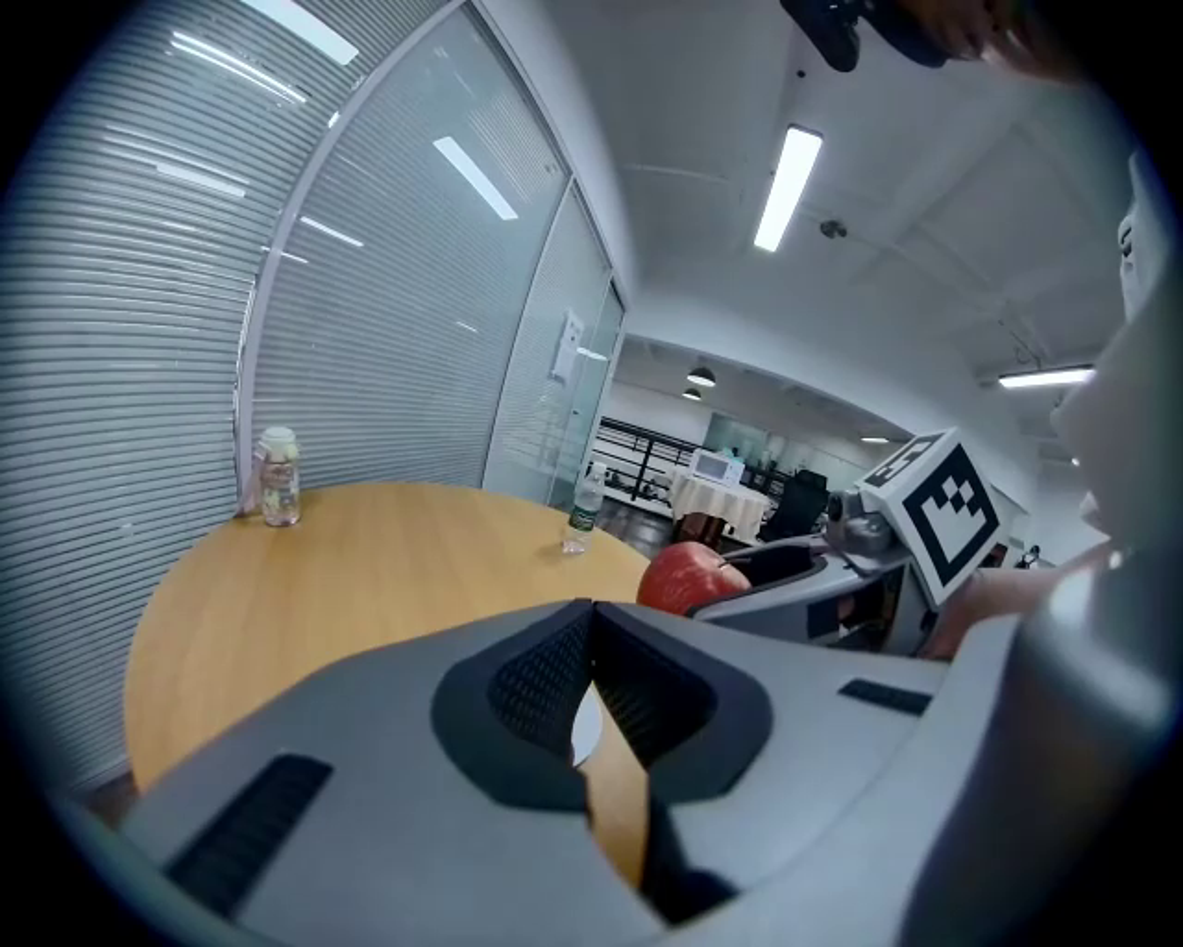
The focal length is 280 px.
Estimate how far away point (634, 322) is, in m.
3.123
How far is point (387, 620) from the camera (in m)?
0.309
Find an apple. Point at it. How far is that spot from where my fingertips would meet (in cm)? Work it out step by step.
Where the fingertips would meet: at (610, 599), depth: about 11.0 cm
Apple: at (694, 579), depth: about 15.4 cm
Ahead = object depth - fingertip depth = 15.4 - 11.0 = 4.4 cm
Right of the fingertips: about 5.3 cm
Down from the fingertips: about 1.1 cm
Distance = sqrt(ahead^2 + right^2 + down^2) = sqrt(4.4^2 + 5.3^2 + 1.1^2) = 7.0 cm
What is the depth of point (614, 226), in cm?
182.6
